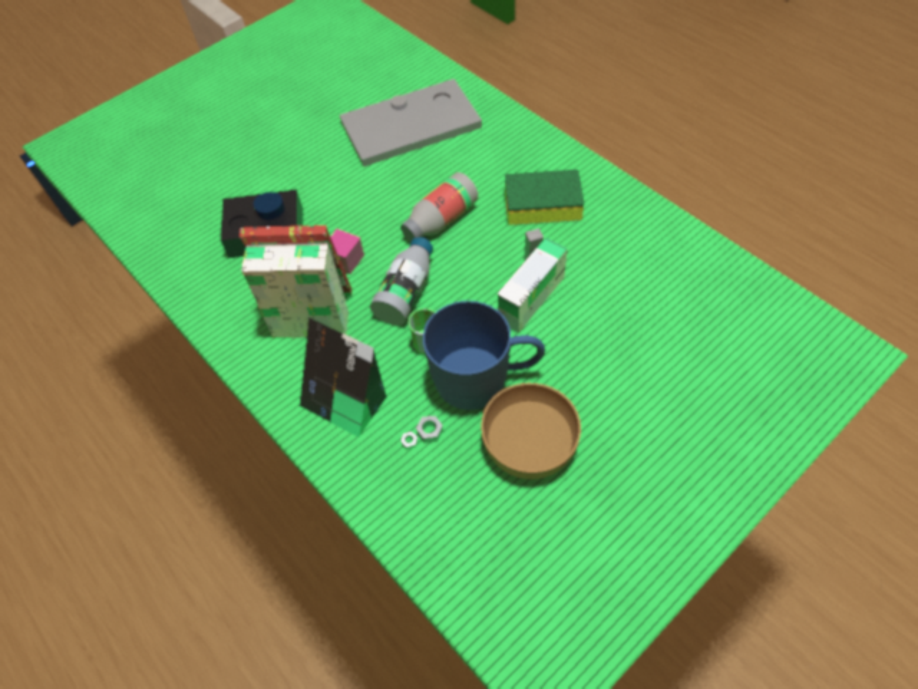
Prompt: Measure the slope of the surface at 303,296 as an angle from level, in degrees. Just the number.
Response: 90

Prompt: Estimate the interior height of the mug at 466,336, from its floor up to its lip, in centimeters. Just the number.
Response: 8.7

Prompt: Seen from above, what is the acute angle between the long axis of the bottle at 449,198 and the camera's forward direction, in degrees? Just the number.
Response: 48

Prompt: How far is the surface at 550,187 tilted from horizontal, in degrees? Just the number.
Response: 0

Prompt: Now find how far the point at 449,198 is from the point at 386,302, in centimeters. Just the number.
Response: 18.4

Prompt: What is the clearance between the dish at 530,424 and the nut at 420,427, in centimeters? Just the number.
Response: 4.7

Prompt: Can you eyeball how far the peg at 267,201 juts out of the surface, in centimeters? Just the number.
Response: 1.5

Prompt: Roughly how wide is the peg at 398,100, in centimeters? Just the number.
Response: 2.4

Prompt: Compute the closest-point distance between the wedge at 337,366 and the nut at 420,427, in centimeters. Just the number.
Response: 5.5

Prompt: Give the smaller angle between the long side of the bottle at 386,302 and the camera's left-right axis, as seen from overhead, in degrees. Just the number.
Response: 69

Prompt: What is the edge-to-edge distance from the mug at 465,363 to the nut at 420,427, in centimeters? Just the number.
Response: 2.4

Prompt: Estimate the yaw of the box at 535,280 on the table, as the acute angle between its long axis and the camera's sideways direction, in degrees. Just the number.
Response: 54

